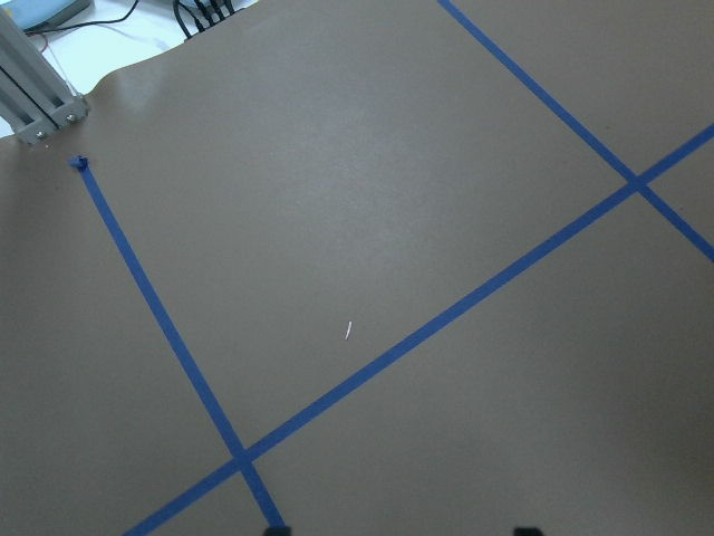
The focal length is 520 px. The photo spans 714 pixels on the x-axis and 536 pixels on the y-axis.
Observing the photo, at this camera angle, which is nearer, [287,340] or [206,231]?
[287,340]

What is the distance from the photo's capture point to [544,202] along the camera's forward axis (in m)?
0.442

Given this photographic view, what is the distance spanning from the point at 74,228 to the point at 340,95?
280 millimetres

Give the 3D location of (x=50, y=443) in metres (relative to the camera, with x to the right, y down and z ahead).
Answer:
(-0.241, 0.139, 0.404)

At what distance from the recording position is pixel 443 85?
1.636 feet

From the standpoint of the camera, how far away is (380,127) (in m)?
0.487

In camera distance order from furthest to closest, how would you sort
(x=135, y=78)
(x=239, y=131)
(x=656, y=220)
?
(x=135, y=78), (x=239, y=131), (x=656, y=220)

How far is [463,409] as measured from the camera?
1.262ft

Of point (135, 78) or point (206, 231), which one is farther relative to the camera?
point (135, 78)

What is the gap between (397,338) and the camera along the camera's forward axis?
41.0 centimetres

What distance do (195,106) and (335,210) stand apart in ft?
0.623

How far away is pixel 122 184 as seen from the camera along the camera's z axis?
490mm

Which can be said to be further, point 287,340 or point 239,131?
point 239,131

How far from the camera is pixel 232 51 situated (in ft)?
1.776

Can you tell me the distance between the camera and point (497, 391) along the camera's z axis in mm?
387

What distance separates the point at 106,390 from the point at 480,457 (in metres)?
0.296

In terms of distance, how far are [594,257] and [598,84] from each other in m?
0.178

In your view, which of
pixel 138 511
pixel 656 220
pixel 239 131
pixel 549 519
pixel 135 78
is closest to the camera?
pixel 549 519

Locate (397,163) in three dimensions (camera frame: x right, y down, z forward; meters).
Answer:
(0.036, -0.094, 0.471)

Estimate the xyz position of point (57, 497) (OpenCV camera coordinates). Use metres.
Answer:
(-0.227, 0.174, 0.387)

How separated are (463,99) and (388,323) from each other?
0.230 metres

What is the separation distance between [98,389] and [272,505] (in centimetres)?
17.1

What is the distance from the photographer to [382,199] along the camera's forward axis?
458 mm
